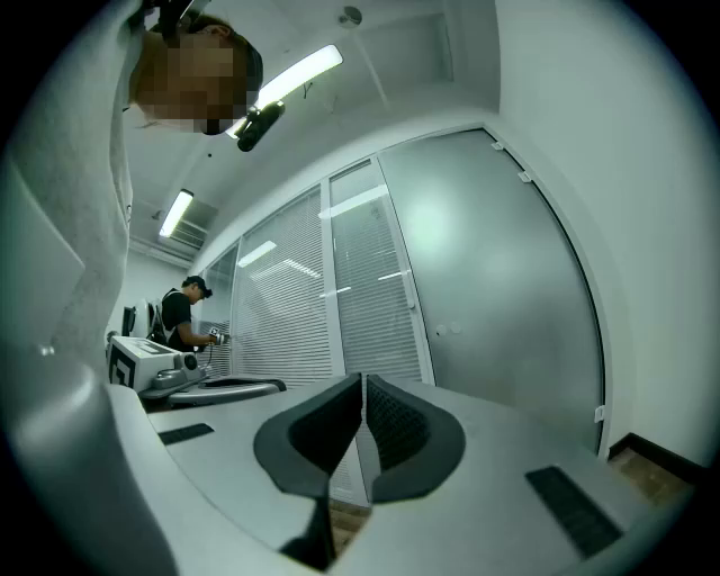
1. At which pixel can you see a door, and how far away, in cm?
column 496, row 282, 62.2 centimetres
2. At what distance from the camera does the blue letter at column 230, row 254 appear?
No blue letter in view, so I can't say.
